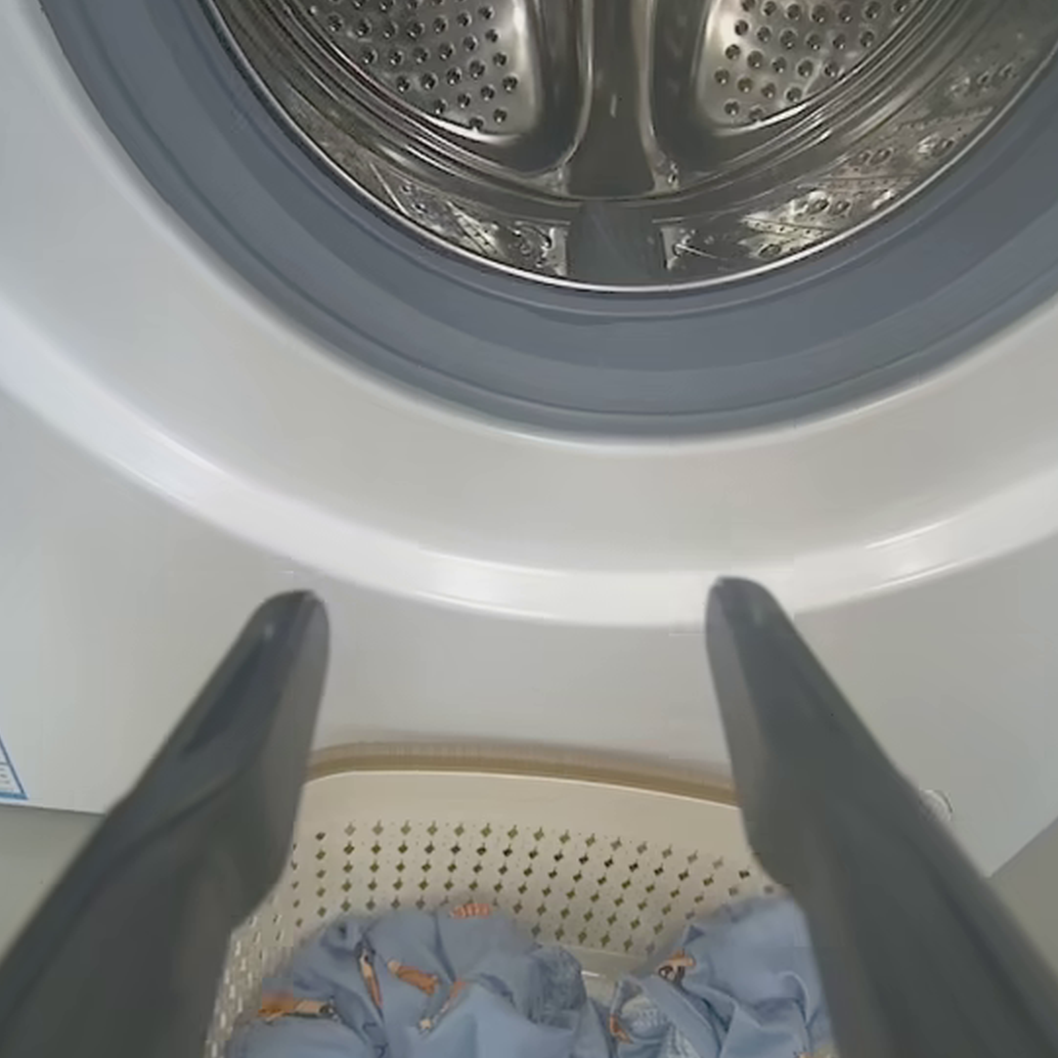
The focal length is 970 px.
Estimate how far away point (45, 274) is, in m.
0.281
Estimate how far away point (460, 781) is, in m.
0.411
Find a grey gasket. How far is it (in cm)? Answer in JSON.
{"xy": [765, 351], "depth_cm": 30.9}
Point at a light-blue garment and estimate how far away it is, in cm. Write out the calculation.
Pixel: (417, 1051)
Edge pixels: (233, 1036), (605, 1036)
Apparent size = 605 - 233 = 372 px
Real size ~ 14.8 cm
Distance from the camera = focal length * real size / apparent size = 970 * 14.8 / 372 = 38.6 cm
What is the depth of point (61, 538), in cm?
33.5
